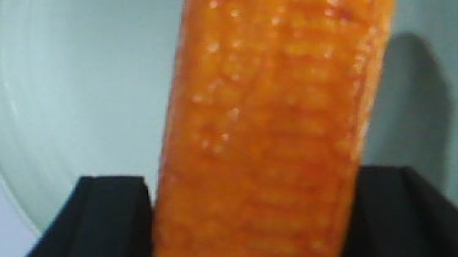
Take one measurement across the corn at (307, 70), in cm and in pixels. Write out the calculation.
Real size ~ 3.3 cm
Opposite edges: (178, 52), (377, 81)
Size in pixels = sqrt((377 - 178)**2 + (81 - 52)**2) = 201 px
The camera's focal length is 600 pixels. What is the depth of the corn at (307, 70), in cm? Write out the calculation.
Distance from the camera = focal length * real size / size in pixels = 600 * 3.3 / 201 = 9.9 cm
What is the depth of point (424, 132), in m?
0.201
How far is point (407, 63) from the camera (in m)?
0.204
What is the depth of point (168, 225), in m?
0.100
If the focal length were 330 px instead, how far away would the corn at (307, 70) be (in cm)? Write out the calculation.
Distance from the camera = focal length * real size / size in pixels = 330 * 3.3 / 201 = 5.4 cm
